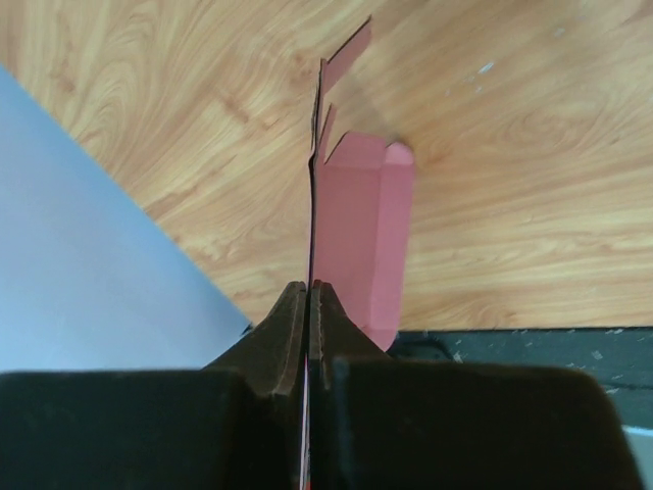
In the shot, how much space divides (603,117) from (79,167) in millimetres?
640

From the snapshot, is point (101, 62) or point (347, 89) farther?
point (101, 62)

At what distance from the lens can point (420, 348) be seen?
0.461m

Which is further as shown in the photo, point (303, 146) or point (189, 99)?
point (189, 99)

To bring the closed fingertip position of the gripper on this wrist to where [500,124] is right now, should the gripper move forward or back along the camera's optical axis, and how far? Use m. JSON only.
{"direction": "forward", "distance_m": 0.110}

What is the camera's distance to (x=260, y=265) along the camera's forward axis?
0.543 m

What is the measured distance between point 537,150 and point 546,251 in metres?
0.080

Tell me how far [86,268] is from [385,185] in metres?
0.534

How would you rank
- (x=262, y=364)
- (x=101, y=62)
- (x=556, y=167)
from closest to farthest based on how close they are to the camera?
(x=262, y=364)
(x=556, y=167)
(x=101, y=62)

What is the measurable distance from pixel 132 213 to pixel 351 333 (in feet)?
2.106

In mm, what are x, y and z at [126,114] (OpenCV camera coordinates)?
(-218, -141, 463)

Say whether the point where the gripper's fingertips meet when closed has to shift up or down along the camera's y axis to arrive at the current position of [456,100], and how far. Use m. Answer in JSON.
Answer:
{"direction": "up", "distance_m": 0.103}

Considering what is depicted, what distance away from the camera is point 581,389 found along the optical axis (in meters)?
0.034

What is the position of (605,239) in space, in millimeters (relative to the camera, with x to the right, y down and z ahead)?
(172, -3, 275)

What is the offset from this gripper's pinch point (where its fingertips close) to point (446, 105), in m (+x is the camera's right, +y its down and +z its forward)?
(0.085, -0.102, 0.119)

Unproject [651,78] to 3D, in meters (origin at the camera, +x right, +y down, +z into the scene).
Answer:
(0.150, -0.077, 0.207)

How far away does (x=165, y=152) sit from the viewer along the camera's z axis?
1.559 feet

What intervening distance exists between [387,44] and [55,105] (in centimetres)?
47.3

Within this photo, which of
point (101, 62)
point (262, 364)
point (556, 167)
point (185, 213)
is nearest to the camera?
point (262, 364)

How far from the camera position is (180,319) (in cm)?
68.3

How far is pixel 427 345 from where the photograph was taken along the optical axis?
456mm

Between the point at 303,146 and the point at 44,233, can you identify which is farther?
the point at 44,233

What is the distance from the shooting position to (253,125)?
0.370m

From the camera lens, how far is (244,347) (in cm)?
9.0

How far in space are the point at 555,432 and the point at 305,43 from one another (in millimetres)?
297

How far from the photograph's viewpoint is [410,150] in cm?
30.5

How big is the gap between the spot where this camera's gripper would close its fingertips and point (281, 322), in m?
0.044
